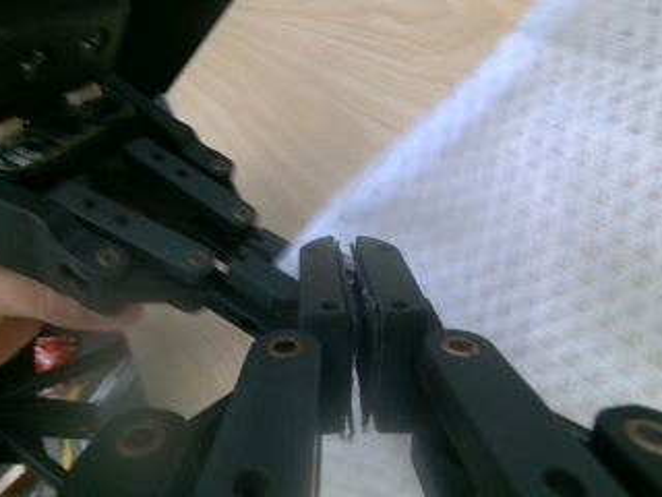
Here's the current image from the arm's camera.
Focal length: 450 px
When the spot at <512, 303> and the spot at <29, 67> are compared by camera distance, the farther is the spot at <512, 303>.
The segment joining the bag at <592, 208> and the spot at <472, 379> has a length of 10.8 centimetres.
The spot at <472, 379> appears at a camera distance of 6.1 centimetres.
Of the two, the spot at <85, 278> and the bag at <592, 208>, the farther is the bag at <592, 208>.
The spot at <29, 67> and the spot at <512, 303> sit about 15.6 centimetres from each other.
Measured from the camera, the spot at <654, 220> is 13.2 centimetres away.
